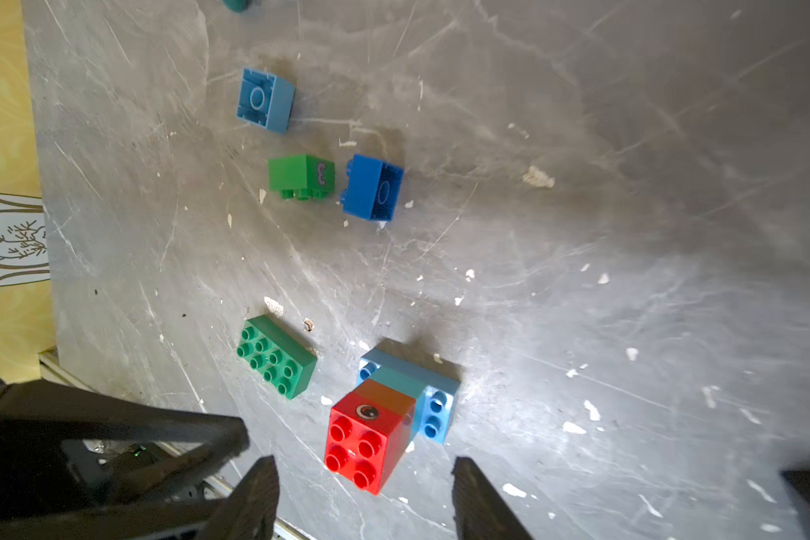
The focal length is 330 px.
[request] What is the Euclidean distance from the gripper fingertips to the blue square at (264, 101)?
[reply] 0.222 meters
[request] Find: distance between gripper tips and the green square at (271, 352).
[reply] 0.178 meters
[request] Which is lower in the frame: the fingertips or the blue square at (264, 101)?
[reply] the fingertips
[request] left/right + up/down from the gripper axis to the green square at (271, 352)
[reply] 0.070 meters left; 0.070 meters down
